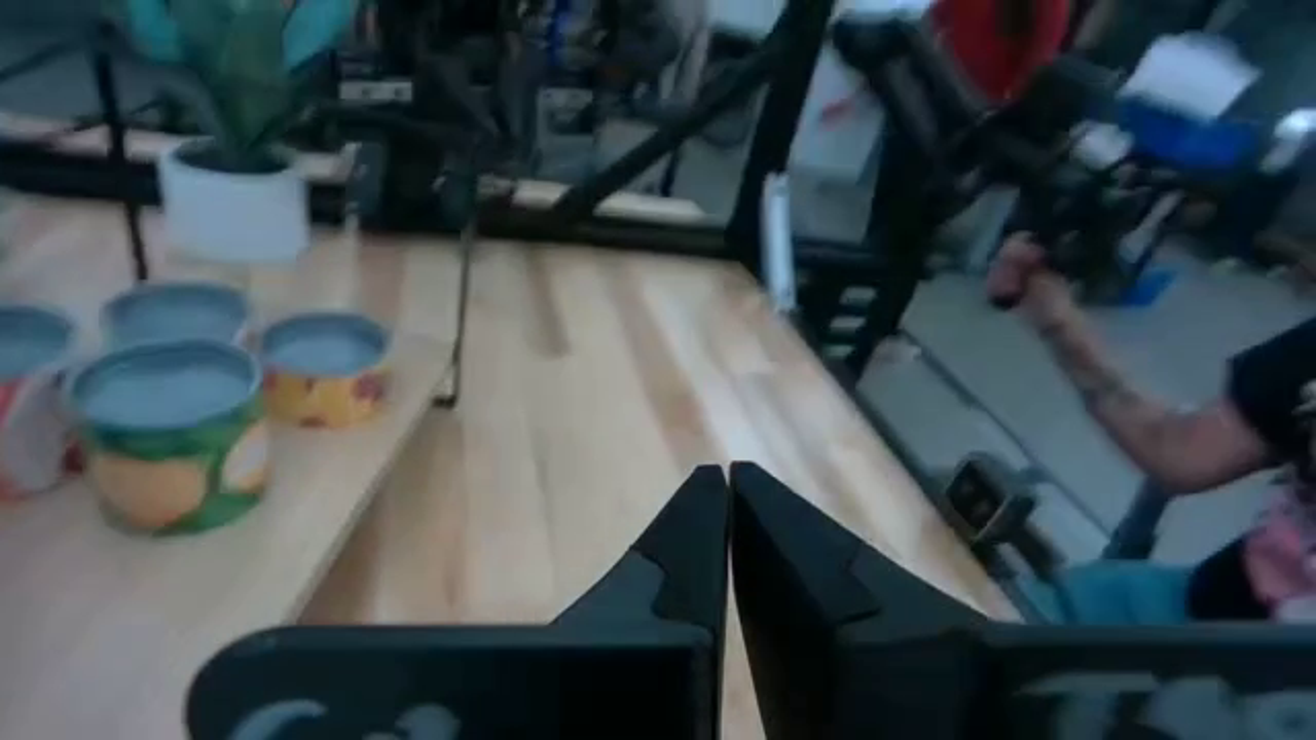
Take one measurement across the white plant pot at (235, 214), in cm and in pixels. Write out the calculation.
Physical size ~ 7.2 cm
Opposite edges: (224, 262), (238, 175)
Apparent size = sqrt((238 - 224)**2 + (262 - 175)**2) = 88 px
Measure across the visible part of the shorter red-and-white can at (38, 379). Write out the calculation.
Physical size ~ 7.8 cm
Opposite edges: (38, 307), (38, 492)
Apparent size = 492 - 307 = 185 px
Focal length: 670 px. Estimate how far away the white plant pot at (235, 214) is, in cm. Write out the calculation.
Depth = focal length * physical size / apparent size = 670 * 7.2 / 88 = 54.8 cm
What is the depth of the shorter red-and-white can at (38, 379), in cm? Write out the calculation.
Depth = focal length * physical size / apparent size = 670 * 7.8 / 185 = 28.2 cm
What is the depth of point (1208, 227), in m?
3.706
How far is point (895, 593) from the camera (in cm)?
6.3
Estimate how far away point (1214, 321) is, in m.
3.696
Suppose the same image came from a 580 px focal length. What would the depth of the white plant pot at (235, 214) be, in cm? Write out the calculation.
Depth = focal length * physical size / apparent size = 580 * 7.2 / 88 = 47.5 cm
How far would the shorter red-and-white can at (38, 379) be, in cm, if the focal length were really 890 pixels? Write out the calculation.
Depth = focal length * physical size / apparent size = 890 * 7.8 / 185 = 37.5 cm
